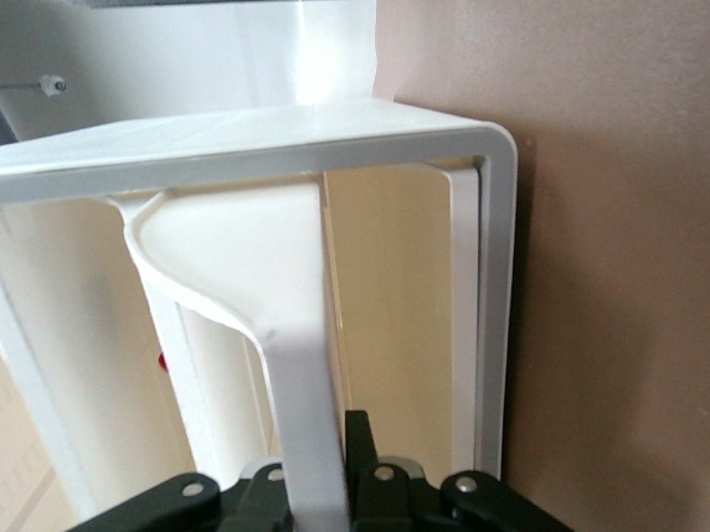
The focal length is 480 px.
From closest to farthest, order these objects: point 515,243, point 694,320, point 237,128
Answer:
1. point 694,320
2. point 515,243
3. point 237,128

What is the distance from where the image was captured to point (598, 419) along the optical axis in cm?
15.8

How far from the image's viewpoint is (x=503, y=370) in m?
0.229

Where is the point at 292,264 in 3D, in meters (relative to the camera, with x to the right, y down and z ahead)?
(-0.016, 0.000, 0.121)

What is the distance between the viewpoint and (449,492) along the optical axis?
0.107 metres

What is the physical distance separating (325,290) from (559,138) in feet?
0.364

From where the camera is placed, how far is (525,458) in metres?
0.225

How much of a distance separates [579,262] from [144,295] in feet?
0.868

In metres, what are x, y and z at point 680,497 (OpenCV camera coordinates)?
(0.085, 0.061, 0.121)

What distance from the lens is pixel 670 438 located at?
0.124 m

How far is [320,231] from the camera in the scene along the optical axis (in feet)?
0.474

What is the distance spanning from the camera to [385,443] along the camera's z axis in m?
0.422

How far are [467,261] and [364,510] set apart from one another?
13.4 centimetres

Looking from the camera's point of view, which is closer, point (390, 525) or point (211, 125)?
point (390, 525)

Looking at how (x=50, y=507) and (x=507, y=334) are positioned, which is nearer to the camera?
(x=507, y=334)

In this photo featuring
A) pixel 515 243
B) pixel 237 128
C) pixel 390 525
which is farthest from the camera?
pixel 237 128

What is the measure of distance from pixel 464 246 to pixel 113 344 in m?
0.203

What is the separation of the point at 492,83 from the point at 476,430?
0.565 ft

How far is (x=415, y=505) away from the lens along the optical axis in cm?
11.2

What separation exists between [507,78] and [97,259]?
9.11 inches

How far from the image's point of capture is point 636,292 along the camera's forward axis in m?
0.134

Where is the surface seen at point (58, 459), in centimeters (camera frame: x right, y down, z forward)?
(-14.0, 9.2, 22.9)
